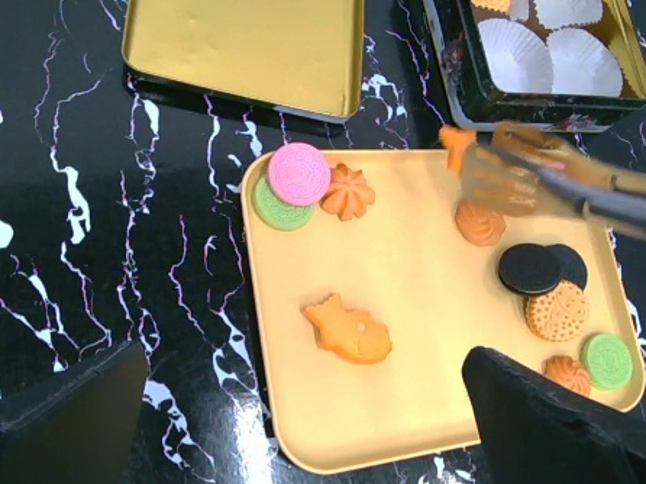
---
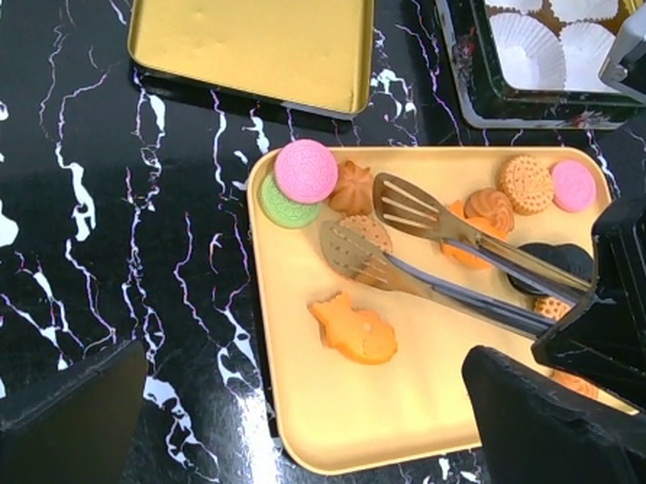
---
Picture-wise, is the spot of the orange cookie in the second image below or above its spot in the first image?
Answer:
Above
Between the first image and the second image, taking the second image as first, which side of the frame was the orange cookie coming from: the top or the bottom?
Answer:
The top
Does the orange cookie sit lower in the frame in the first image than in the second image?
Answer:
Yes
